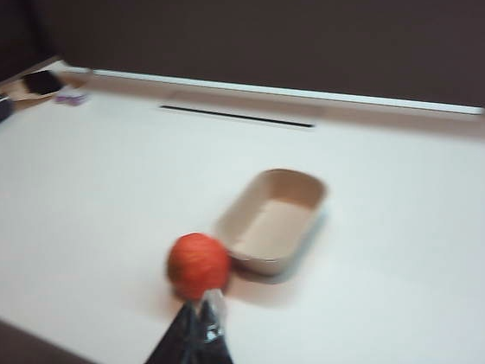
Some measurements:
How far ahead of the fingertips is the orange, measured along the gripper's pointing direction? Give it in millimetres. 247mm or so.
